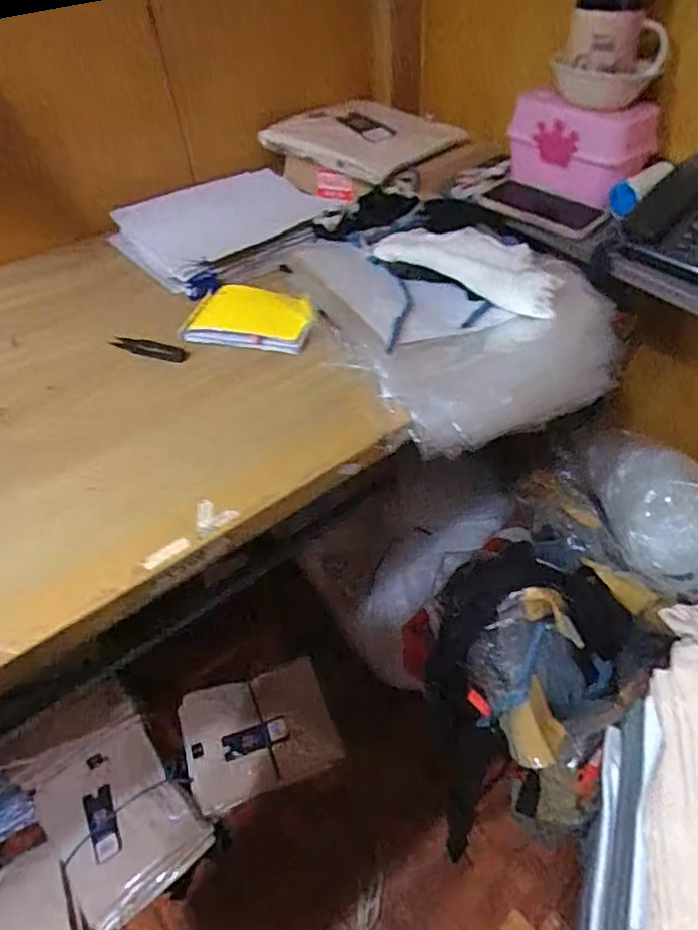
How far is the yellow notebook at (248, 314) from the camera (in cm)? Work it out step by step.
Endpoints: (192, 310), (313, 324)
Physical size ≈ 14.8 cm
Size in the image = √((313 - 192)² + (324 - 310)²) = 122 px
Focal length ≈ 600 px
Depth = focal length × physical size / size in the image = 600 × 14.8 / 122 = 72.8 cm
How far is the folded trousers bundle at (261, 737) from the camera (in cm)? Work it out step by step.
Endpoints: (185, 769), (329, 711)
Physical size ≈ 29.7 cm
Size in the image = √((329 - 185)² + (769 - 711)²) = 155 px
Depth = focal length × physical size / size in the image = 600 × 29.7 / 155 = 115.0 cm
